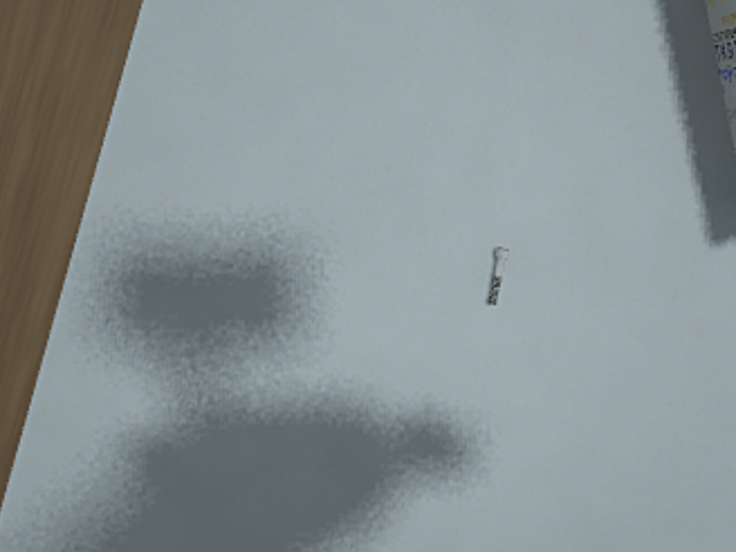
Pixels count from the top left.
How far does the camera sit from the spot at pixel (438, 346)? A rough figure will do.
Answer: 9 inches
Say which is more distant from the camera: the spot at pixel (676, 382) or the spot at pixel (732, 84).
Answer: the spot at pixel (676, 382)
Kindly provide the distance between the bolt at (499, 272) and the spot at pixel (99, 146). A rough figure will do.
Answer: 6 inches
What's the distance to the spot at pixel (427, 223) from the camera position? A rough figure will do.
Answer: 9 inches
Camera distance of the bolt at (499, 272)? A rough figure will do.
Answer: 8 inches
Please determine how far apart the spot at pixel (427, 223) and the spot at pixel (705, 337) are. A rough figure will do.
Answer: 4 inches
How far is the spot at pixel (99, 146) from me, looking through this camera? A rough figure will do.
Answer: 9 inches
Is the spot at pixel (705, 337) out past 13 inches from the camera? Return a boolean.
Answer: false
